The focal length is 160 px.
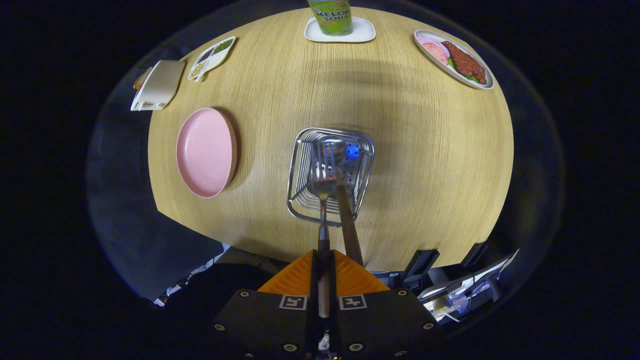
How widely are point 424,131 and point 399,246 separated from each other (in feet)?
0.795

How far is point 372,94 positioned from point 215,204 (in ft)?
1.319

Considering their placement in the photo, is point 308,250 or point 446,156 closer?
point 446,156

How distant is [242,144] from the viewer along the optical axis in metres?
0.262

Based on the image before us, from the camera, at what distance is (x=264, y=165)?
266mm

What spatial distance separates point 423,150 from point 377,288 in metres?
0.226

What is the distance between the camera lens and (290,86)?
21.6 centimetres

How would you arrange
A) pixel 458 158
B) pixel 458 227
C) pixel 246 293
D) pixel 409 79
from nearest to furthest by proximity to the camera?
pixel 246 293
pixel 409 79
pixel 458 158
pixel 458 227

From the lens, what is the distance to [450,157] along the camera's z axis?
0.205 meters

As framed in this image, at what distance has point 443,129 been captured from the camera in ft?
0.640

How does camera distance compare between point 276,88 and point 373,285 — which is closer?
point 373,285

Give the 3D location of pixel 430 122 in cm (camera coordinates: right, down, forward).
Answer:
(16.4, -11.3, 19.7)

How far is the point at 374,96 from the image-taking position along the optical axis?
0.662 feet

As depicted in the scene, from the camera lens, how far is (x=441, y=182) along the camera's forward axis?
8.72 inches

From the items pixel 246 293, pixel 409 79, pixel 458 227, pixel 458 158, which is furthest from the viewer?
pixel 458 227

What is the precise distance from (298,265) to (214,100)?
37.5 cm

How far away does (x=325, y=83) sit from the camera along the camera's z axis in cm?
20.7

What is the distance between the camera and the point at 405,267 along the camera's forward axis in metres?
0.292

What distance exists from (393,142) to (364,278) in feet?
0.682

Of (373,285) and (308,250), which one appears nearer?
(373,285)

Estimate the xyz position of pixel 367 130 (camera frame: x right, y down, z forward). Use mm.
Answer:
(62, -94, 220)

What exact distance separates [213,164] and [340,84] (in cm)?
29.4

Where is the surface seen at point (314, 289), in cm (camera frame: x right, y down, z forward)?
(-0.6, 7.0, 7.9)
